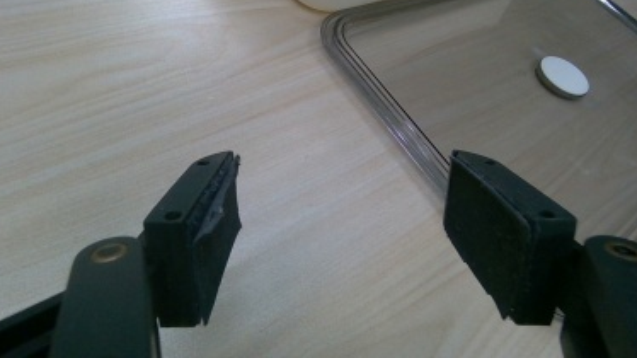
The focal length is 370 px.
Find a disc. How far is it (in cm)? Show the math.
Position in the image: (562, 77)
Opposite edges: (537, 61), (584, 92)
Span in pixels = √((584 - 537)² + (92 - 61)²) = 56 px
Physical span ≈ 3.7 cm
Distance = focal length × physical span / span in pixels = 370 × 3.7 / 56 = 24.4 cm
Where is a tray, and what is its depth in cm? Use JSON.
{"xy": [389, 109], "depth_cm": 20.6}
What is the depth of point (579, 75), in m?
0.26
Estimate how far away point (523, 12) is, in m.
0.30
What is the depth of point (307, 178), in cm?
17.3
